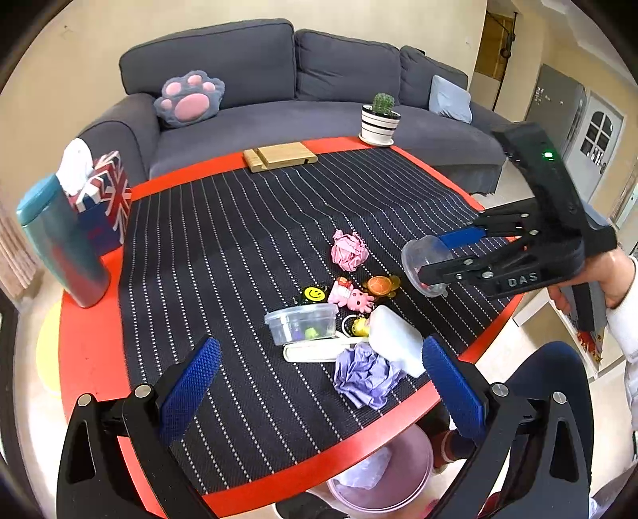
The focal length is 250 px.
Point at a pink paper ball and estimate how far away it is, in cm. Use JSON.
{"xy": [350, 252], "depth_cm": 25.0}
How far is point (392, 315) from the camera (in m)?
0.206
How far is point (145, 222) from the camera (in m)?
0.293
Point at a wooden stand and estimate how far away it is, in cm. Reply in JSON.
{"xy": [279, 156], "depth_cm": 41.2}
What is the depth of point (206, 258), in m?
0.252
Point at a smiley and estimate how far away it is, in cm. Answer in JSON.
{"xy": [314, 294], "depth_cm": 23.2}
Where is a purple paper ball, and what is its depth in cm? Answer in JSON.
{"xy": [365, 377], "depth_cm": 16.3}
